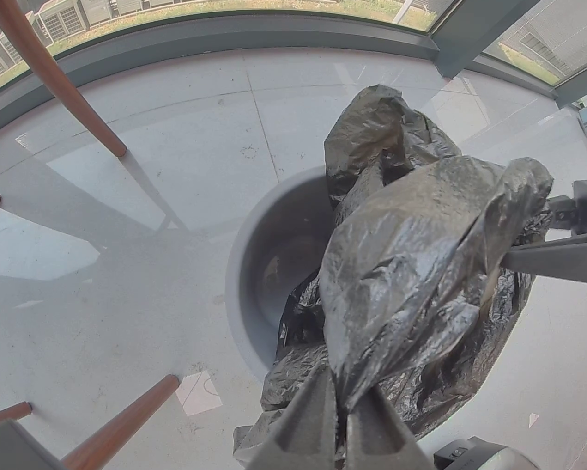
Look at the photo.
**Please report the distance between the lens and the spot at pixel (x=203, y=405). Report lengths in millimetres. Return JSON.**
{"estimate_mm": 354}

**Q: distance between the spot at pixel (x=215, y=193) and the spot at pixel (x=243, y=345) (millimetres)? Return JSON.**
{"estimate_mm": 323}

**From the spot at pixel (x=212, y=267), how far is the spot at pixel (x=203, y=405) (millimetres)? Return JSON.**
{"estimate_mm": 240}

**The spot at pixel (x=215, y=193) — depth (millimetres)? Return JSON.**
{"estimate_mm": 431}

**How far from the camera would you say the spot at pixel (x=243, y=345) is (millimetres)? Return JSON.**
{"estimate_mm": 167}

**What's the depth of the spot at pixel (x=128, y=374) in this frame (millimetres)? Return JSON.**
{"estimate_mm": 342}

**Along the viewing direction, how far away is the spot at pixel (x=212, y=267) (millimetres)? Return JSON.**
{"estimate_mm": 405}

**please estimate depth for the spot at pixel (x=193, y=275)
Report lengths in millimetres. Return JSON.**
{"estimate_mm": 396}

